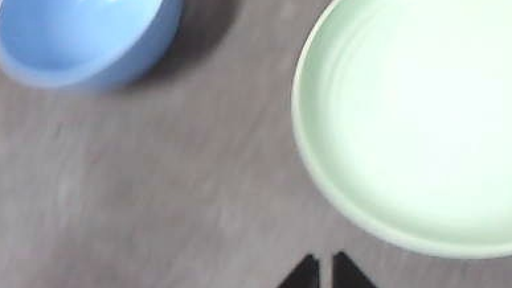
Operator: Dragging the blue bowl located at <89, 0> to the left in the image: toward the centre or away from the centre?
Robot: Away from the centre
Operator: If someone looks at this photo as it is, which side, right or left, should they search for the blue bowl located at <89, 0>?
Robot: Left
